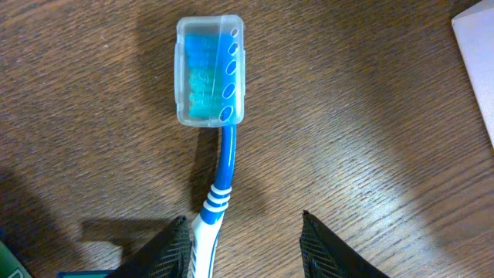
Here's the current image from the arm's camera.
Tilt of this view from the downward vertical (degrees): 12 degrees
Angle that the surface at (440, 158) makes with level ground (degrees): 0 degrees
